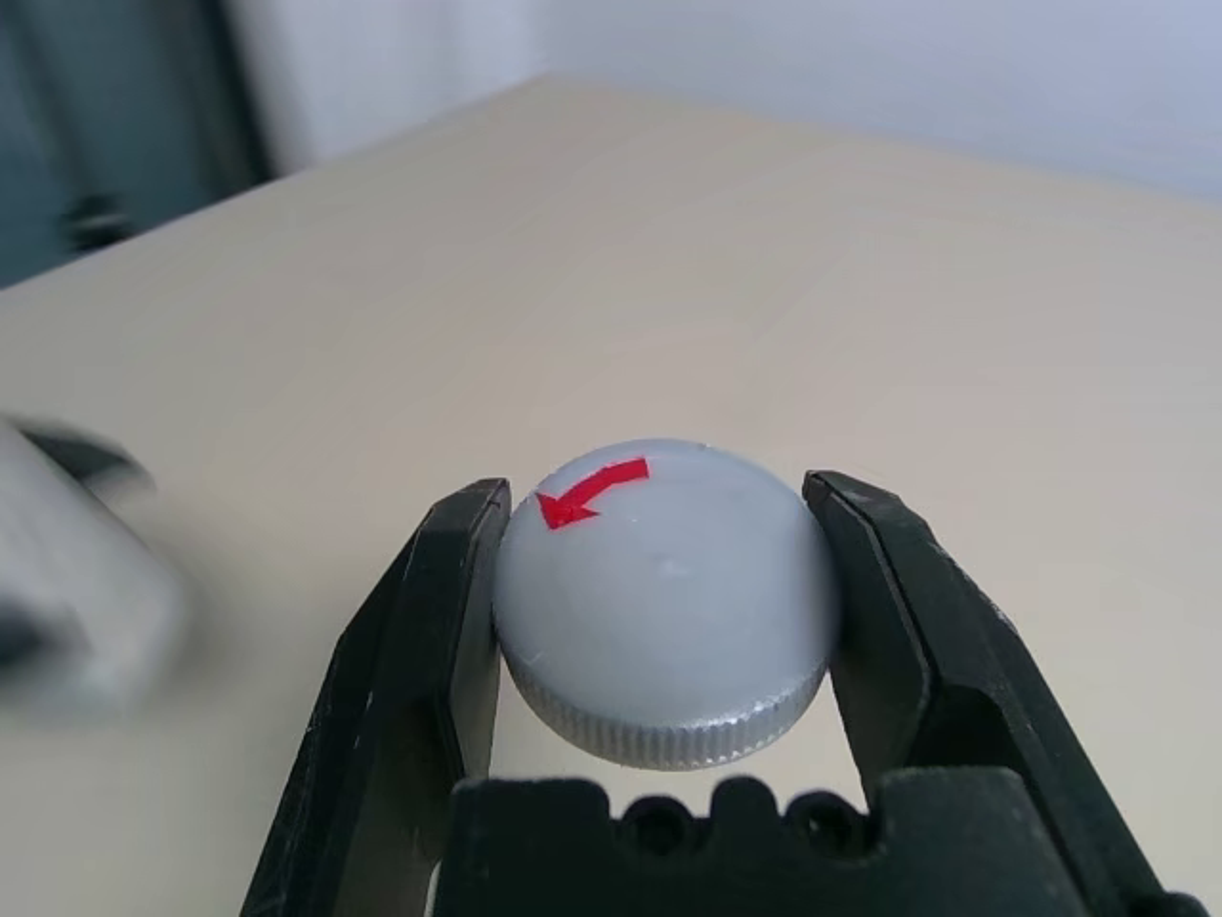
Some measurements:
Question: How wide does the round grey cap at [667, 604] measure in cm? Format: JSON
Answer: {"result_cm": 4.8}

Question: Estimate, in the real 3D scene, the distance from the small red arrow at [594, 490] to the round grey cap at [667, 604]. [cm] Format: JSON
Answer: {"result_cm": 2.3}

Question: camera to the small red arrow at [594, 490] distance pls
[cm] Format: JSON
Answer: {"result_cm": 11.6}

